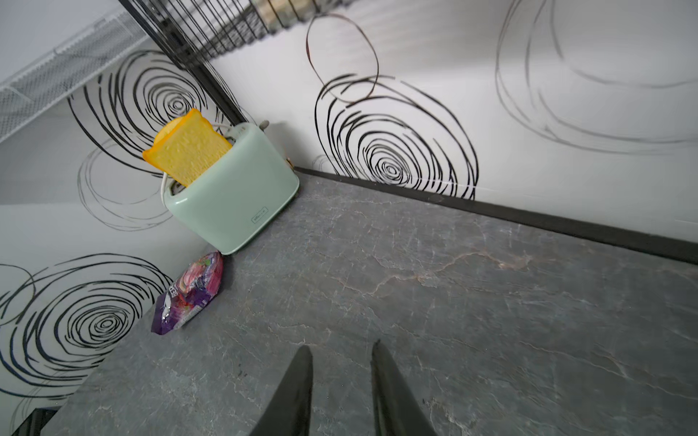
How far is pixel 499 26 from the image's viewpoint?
8.60 inches

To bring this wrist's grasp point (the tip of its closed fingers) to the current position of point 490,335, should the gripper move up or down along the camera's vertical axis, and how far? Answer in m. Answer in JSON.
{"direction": "down", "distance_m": 0.065}

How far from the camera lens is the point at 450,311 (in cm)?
28.4

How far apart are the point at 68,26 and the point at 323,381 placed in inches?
27.18

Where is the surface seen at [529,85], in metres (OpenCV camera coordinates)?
(0.183, -0.119, 0.237)

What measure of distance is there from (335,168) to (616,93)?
0.44 metres

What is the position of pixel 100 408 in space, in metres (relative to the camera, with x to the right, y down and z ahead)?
(-0.437, 0.325, 0.441)

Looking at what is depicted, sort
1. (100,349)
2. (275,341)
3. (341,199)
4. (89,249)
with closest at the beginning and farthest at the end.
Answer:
(275,341) → (341,199) → (89,249) → (100,349)

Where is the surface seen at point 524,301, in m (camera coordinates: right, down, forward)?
(0.194, 0.084, 0.259)

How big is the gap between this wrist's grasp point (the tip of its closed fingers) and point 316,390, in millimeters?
252

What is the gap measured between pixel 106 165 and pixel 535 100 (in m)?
0.74

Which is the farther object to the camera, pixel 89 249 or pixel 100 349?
pixel 100 349

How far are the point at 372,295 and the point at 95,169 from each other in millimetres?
608

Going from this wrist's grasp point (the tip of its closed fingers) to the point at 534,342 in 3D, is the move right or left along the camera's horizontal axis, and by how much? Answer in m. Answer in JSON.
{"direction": "right", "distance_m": 0.187}

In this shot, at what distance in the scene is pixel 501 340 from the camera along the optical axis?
248 millimetres

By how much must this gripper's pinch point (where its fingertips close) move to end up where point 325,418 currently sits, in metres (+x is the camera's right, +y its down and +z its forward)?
(-0.019, 0.162, 0.180)

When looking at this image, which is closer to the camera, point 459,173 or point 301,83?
point 459,173

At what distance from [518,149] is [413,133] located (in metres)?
0.13

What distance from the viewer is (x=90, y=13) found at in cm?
44.2

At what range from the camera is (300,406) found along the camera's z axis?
0.233ft

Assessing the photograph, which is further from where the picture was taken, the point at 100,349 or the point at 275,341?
the point at 100,349

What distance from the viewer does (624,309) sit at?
22.3cm

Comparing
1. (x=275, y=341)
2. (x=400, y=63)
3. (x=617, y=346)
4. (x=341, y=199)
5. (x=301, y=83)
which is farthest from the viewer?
(x=341, y=199)

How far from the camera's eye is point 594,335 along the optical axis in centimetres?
22.1

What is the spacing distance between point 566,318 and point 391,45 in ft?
1.07

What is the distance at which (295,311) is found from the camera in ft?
1.24

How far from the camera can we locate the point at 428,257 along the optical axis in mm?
336
